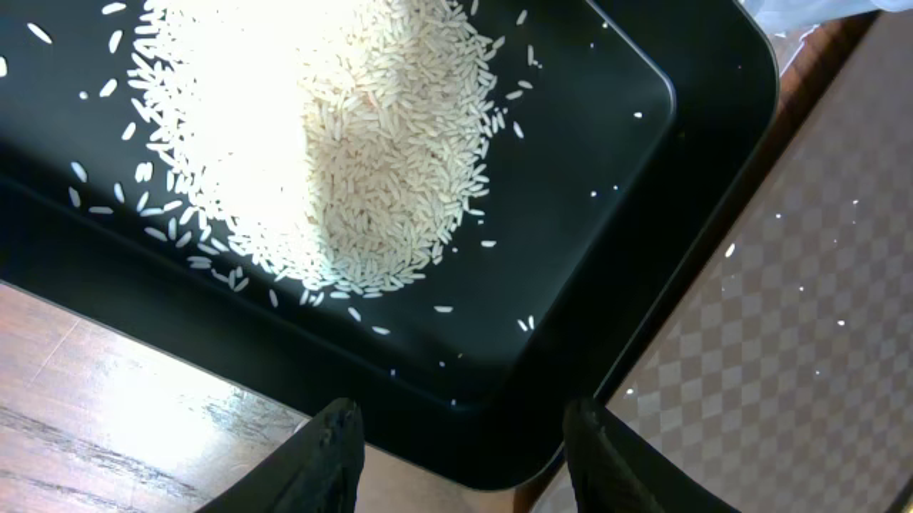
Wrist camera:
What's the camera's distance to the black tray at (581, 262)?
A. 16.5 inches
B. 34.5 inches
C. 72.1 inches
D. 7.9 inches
D. 7.9 inches
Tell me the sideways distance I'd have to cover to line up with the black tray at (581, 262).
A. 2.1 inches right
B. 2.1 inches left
A. 2.1 inches right
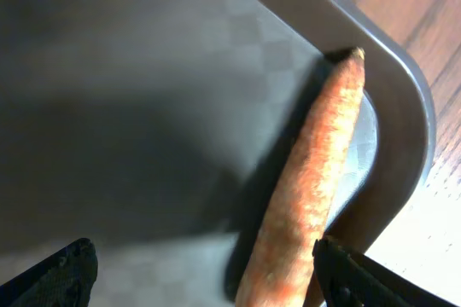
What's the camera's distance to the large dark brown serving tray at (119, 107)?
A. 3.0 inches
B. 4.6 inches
B. 4.6 inches
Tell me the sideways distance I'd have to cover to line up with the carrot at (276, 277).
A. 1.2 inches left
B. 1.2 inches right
B. 1.2 inches right
